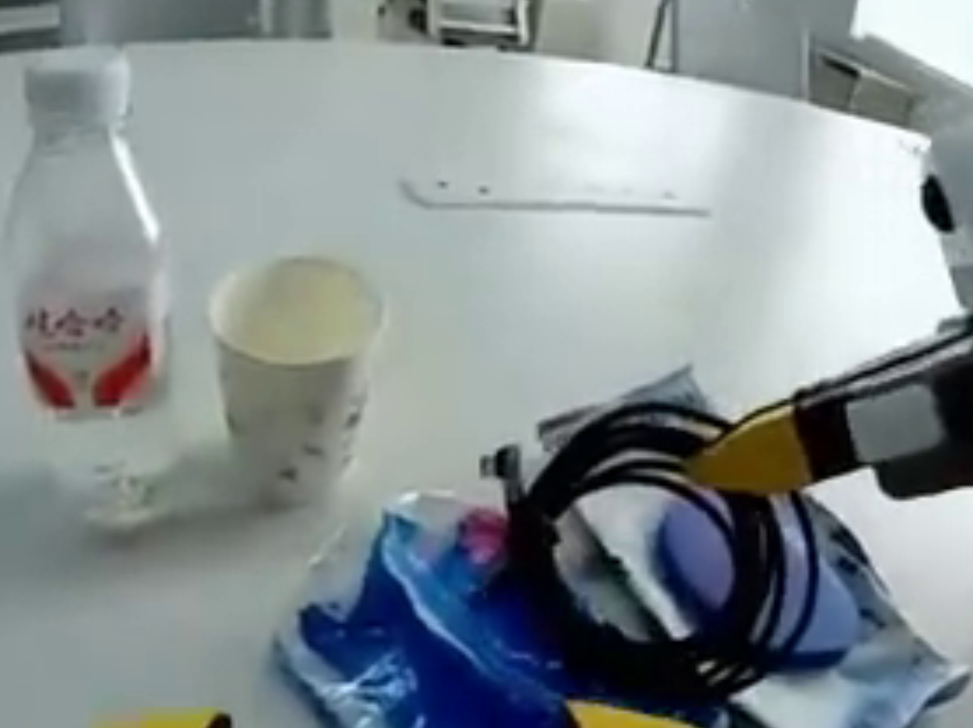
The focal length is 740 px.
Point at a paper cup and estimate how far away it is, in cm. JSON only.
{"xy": [295, 320], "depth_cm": 30.5}
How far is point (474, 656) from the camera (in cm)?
22.5
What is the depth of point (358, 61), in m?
0.926
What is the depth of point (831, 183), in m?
0.825
